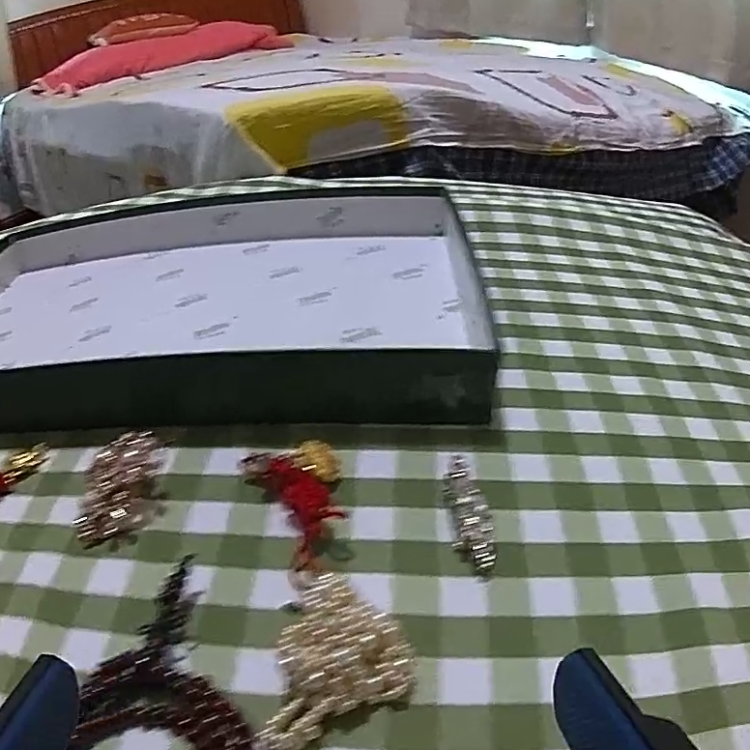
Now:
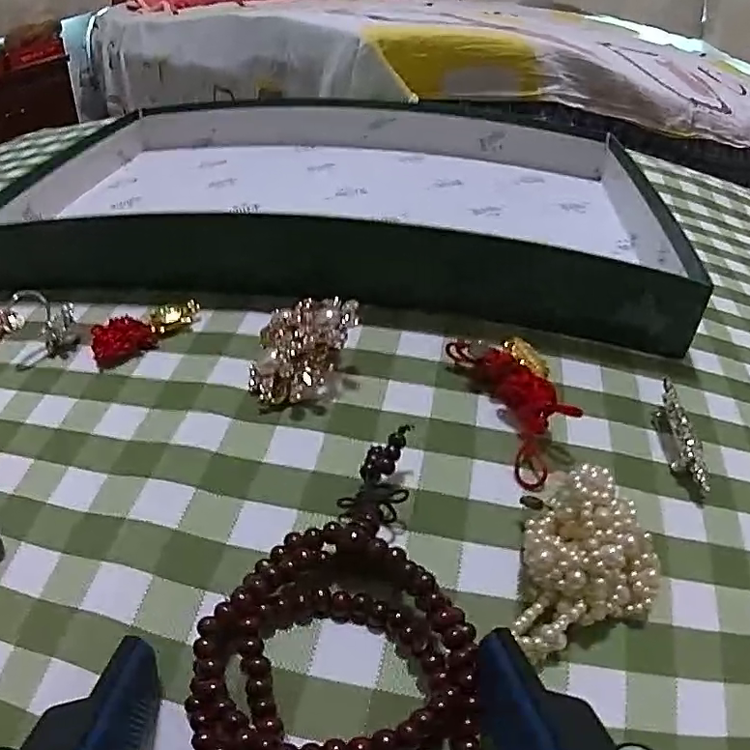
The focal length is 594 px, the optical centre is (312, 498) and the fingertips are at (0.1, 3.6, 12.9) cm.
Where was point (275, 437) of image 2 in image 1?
[95, 569]
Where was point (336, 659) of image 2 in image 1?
out of view
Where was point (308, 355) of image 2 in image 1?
[116, 493]
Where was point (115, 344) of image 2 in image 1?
out of view
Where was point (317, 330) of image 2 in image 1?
[121, 470]
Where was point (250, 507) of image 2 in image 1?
[74, 634]
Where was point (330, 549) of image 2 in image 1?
[129, 673]
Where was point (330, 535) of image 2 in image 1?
[129, 661]
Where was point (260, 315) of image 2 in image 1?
[95, 450]
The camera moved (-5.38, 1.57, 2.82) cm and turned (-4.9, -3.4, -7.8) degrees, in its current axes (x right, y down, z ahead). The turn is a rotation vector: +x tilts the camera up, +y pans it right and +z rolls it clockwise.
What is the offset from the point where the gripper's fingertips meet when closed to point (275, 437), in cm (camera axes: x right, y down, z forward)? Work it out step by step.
Match in image 1: (95, 569)
Lens distortion: too large to triangulate
Estimated depth ≈ 17.2 cm
Right of the camera = (x - centre x) × depth / focal length = (275 - 312) × 17.2 / 594 = -1.1 cm
Down from the camera = (y - centre y) × depth / focal length = (437 - 498) × 17.2 / 594 = -1.8 cm
Offset = (right, down, depth) - fingertips = (-1.1, -1.8, 17.2) - (0.1, 3.6, 12.9) = (-1.2, -5.4, 4.3) cm
Between the fingers? no
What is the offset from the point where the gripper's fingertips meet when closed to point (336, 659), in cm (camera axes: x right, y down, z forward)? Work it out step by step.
Match in image 1: out of view, so can't triangulate
Estimated depth ≈ 12.7 cm
Right of the camera = (x - centre x) × depth / focal length = (336 - 312) × 12.7 / 594 = 0.5 cm
Down from the camera = (y - centre y) × depth / focal length = (659 - 498) × 12.7 / 594 = 3.4 cm
Offset = (right, down, depth) - fingertips = (0.5, 3.4, 12.7) - (0.1, 3.6, 12.9) = (0.4, -0.2, -0.2) cm
Between the fingers? yes
